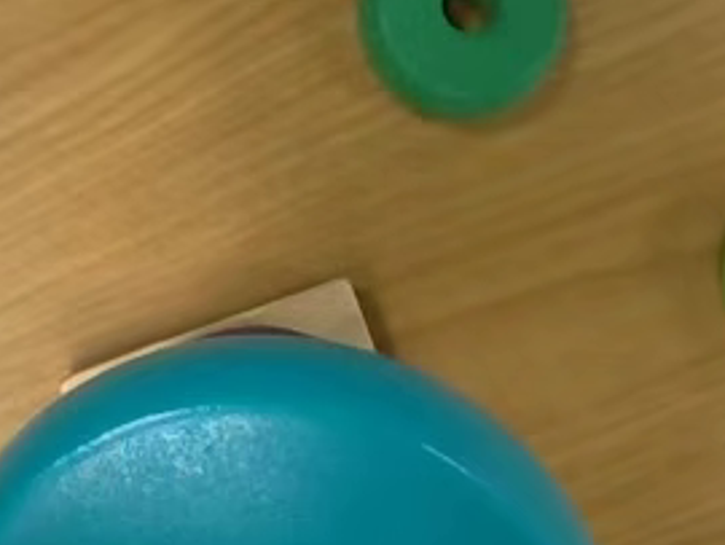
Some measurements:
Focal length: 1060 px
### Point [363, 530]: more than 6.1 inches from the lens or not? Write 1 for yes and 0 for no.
0

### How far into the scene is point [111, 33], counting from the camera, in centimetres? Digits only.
30.3

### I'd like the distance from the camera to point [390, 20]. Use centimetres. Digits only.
29.6

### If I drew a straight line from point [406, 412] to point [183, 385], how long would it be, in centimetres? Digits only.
1.7

